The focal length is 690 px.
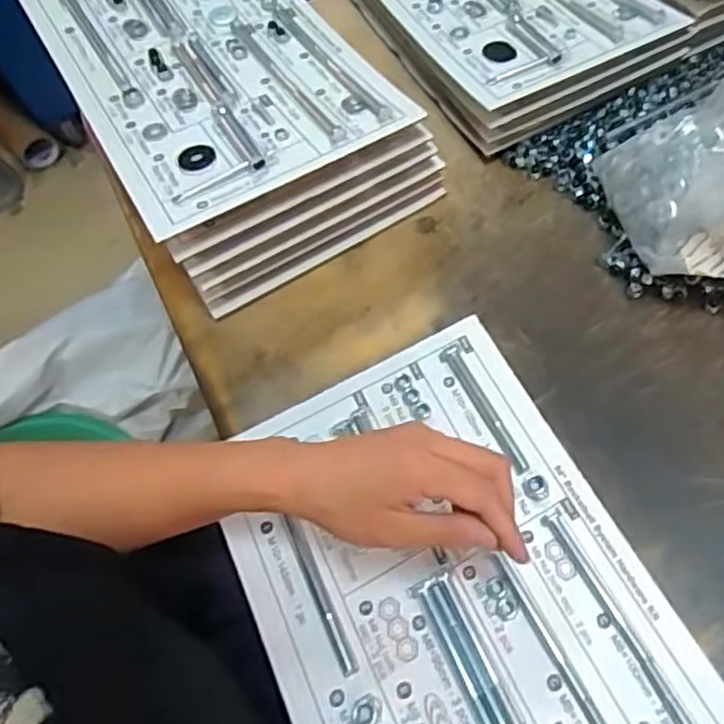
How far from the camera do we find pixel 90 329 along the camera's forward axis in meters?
1.24

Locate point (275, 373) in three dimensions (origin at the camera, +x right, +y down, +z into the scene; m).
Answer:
(-0.066, 0.006, 0.578)

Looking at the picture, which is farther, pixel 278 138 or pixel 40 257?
pixel 40 257

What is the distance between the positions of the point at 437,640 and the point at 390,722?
5.3cm

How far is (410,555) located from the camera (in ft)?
1.63

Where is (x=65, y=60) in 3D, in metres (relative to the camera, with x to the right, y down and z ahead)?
(-0.286, -0.299, 0.688)

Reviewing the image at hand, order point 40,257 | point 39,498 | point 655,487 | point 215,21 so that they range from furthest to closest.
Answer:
point 40,257 → point 215,21 → point 655,487 → point 39,498

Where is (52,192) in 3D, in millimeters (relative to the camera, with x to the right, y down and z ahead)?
(-761, -436, 1809)

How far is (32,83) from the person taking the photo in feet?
5.60

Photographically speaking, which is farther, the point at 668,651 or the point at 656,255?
the point at 656,255

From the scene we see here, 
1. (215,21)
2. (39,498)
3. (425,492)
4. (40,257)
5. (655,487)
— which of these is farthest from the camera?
(40,257)

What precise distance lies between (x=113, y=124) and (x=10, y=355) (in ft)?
2.38

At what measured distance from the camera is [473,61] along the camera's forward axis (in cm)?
64.0

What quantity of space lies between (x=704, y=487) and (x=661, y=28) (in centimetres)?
44.2

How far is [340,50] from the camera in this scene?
640 millimetres

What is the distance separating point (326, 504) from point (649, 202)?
0.35m

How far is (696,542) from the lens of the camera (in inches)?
18.43

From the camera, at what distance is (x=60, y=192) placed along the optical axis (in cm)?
181.0

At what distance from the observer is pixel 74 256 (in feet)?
6.16

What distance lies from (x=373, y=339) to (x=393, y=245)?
0.10m

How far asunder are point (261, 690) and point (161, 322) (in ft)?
2.76

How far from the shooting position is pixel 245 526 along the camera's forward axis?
0.52 meters

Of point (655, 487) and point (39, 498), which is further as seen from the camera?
point (655, 487)
